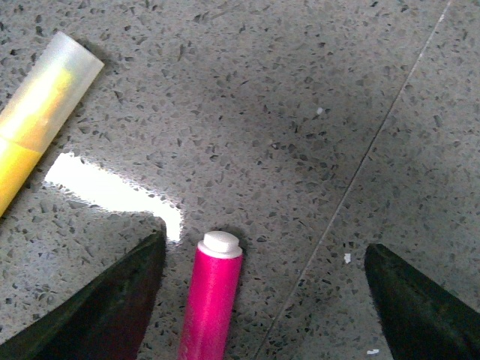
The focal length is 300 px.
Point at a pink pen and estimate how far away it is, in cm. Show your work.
Location: (211, 301)
Endpoints: (189, 293), (234, 301)
Span in pixels = √((234 − 189)² + (301 − 293)²) = 46 px
Physical span ≈ 1.5 cm
Depth = focal length × physical span / span in pixels = 300 × 1.5 / 46 = 9.8 cm
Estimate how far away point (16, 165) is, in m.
0.087
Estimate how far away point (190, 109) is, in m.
0.100
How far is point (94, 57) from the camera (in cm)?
9.0
